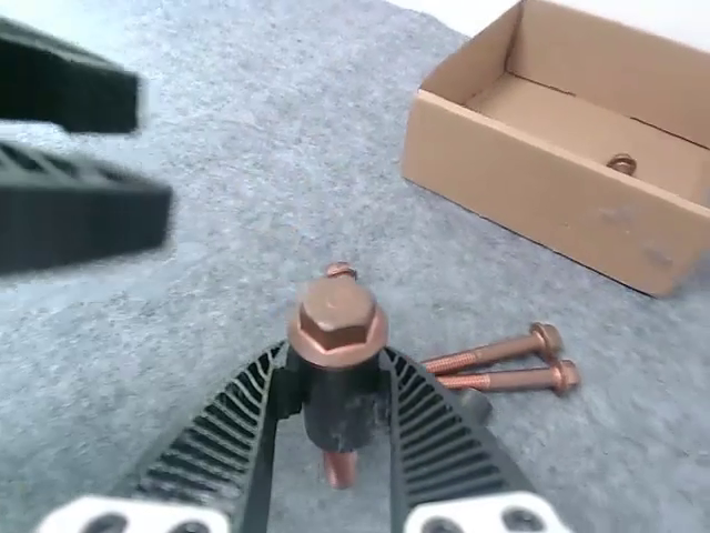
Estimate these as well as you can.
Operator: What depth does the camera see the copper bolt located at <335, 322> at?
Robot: 106 mm.
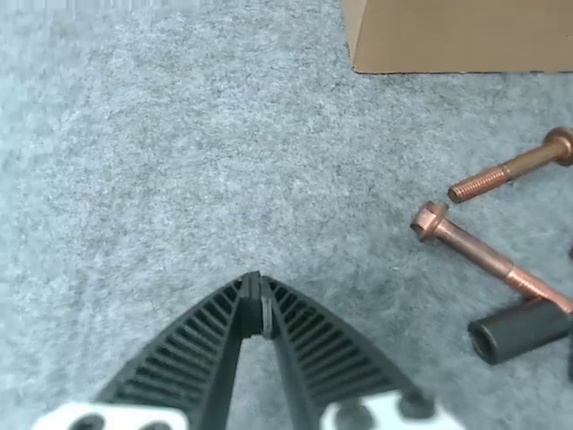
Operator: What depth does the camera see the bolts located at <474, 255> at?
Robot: 181 mm.
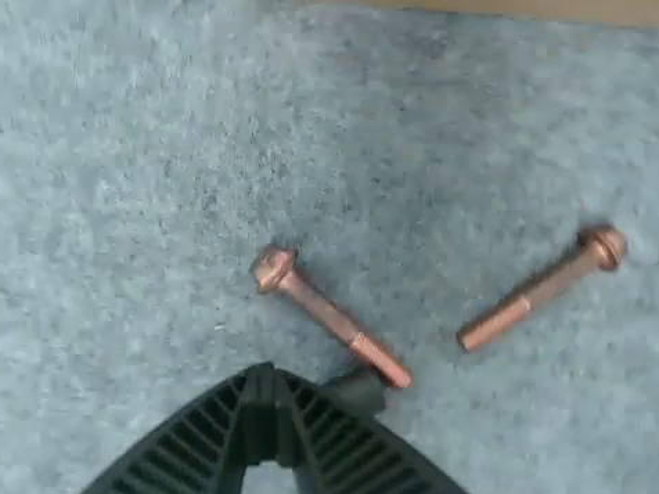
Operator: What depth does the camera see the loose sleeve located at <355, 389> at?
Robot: 224 mm.
